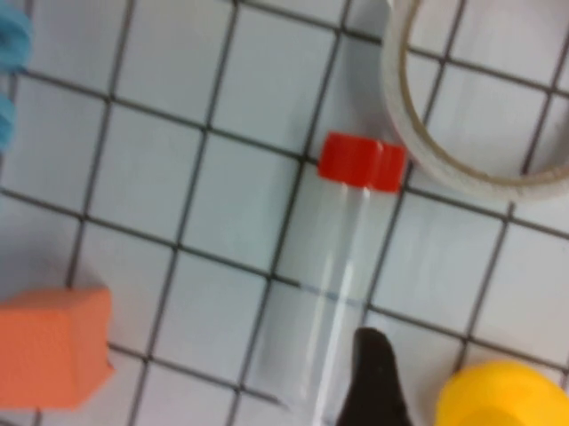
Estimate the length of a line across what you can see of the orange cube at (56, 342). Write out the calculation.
Real span: about 4.6 cm
Opposite edges: (56, 288), (56, 408)
Span in pixels = 408 - 288 = 120 px
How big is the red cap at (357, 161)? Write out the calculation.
Real span: about 2.8 cm
Opposite edges: (321, 155), (402, 170)
Span in pixels = sqrt((402 - 321)^2 + (170 - 155)^2) = 82 px
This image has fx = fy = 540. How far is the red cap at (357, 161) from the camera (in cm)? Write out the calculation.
Distance from the camera = focal length * real span / span in pixels = 540 * 2.8 / 82 = 18.4 cm
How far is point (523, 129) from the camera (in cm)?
19.6
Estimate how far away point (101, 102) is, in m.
0.210
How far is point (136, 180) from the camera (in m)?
0.212
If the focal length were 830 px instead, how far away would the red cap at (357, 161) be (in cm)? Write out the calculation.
Distance from the camera = focal length * real span / span in pixels = 830 * 2.8 / 82 = 28.3 cm
